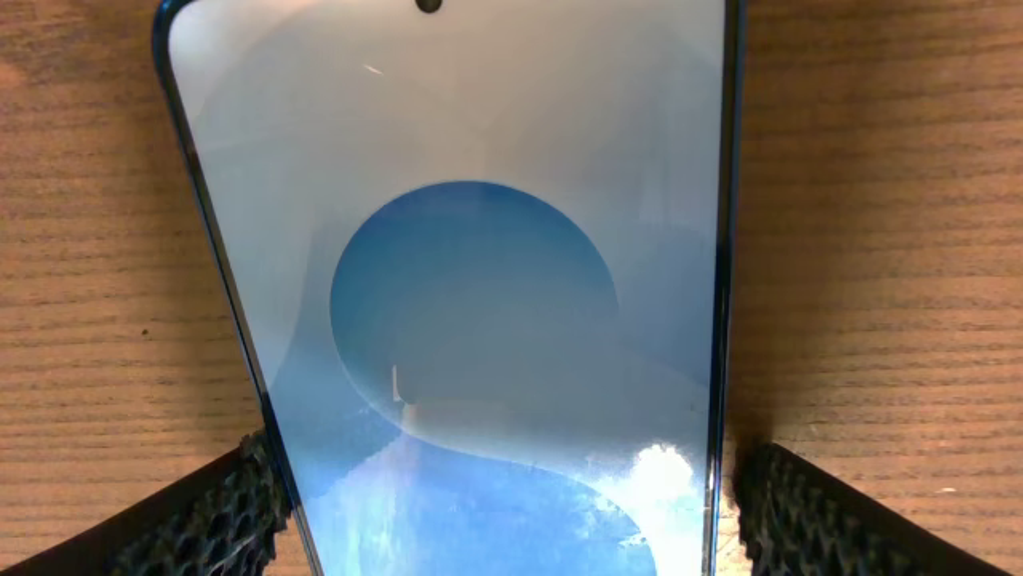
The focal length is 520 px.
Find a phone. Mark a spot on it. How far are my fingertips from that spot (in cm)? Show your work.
Where the fingertips would meet: at (510, 472), depth ≈ 9.5 cm
Phone: at (459, 154), depth ≈ 7.4 cm
Ahead = object depth - fingertip depth = 7.4 - 9.5 = -2.1 cm
Right of the fingertips ≈ -0.7 cm
Down from the fingertips ≈ -5.3 cm
Total distance = √(ahead² + right² + down²) = √((-2.1)² + (-0.7)² + (-5.3)²) = 5.7 cm
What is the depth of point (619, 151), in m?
0.073
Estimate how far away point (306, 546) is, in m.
0.103
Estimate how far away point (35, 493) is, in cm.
10.5
